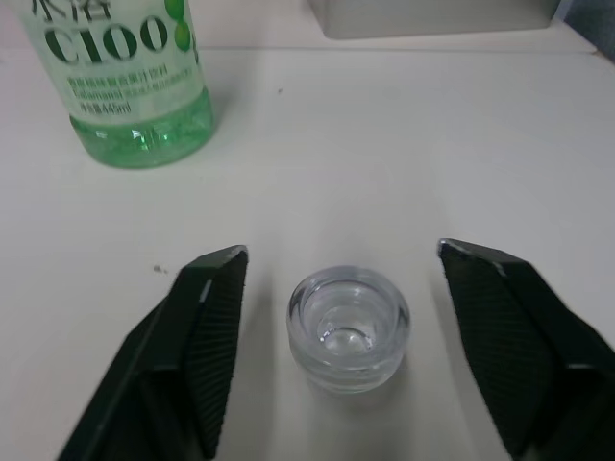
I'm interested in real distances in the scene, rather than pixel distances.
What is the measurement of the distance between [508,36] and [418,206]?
20.8 centimetres

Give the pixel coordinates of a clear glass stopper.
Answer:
(348,327)

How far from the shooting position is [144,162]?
0.16 metres

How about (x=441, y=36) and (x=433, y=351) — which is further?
(x=441, y=36)

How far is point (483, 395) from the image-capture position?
82 mm

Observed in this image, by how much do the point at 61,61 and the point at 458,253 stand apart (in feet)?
0.49

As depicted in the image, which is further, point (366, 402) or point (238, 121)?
point (238, 121)

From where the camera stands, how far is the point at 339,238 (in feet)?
0.42

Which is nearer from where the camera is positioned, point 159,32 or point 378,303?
point 378,303

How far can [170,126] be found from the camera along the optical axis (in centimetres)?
16.4

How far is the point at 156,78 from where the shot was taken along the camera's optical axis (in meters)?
0.15

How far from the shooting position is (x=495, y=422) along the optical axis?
77 millimetres

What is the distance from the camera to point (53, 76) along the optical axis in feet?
0.46

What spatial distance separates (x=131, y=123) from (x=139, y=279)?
0.233 feet

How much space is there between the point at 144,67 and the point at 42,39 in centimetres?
3.3

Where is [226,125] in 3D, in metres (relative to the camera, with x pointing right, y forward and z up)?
(-0.039, 0.180, 0.048)

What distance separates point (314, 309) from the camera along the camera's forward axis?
104 mm

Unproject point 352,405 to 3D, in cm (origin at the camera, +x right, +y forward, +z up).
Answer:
(1.1, 9.1, -4.3)
